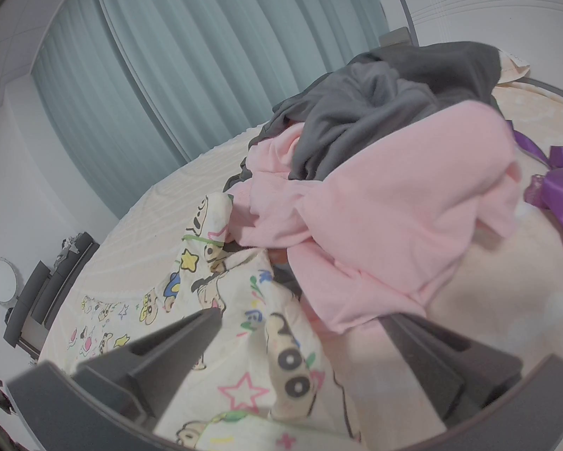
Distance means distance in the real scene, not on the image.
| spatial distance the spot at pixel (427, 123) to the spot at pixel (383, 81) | 0.06 meters |
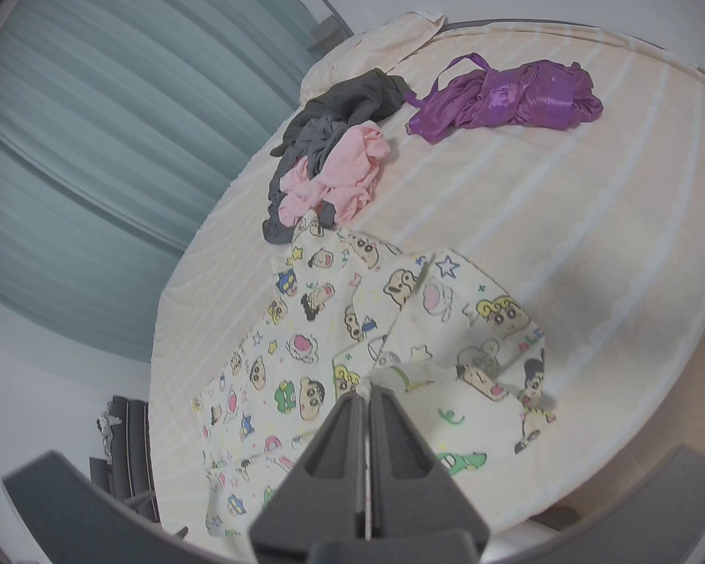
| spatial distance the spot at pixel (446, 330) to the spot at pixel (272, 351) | 0.27 meters |
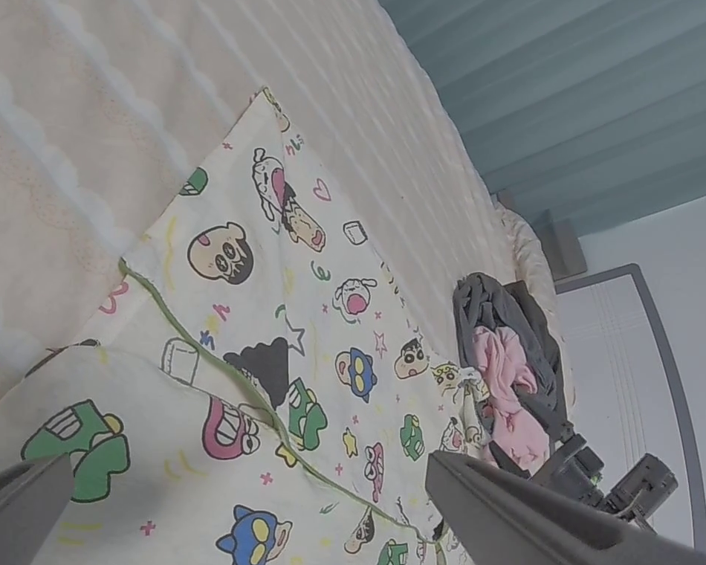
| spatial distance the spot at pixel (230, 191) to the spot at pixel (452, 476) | 0.22 meters |
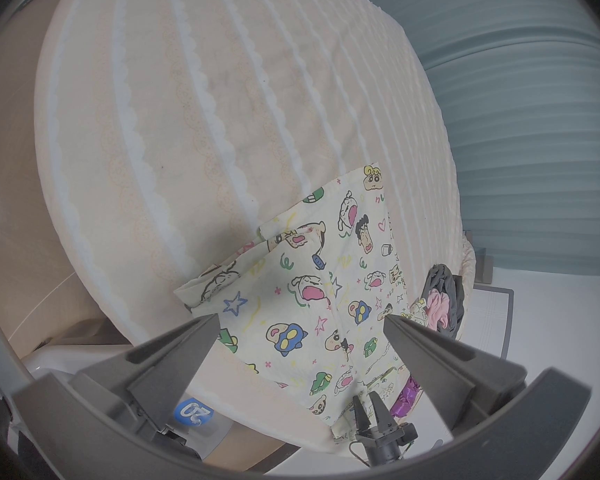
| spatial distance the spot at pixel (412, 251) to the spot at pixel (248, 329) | 0.42 meters |
